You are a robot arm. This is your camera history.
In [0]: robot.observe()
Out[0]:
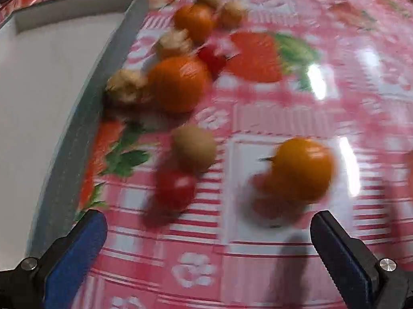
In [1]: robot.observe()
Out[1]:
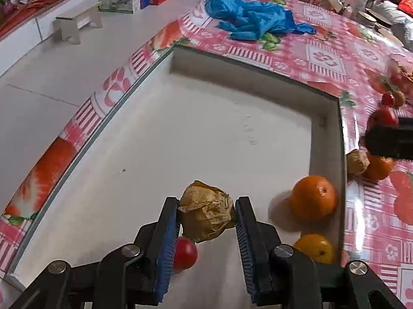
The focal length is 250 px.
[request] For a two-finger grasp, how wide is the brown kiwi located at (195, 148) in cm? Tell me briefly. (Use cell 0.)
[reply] My estimate is 2.3 cm.
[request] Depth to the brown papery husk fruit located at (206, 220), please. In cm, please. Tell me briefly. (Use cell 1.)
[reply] 10.2 cm, roughly.
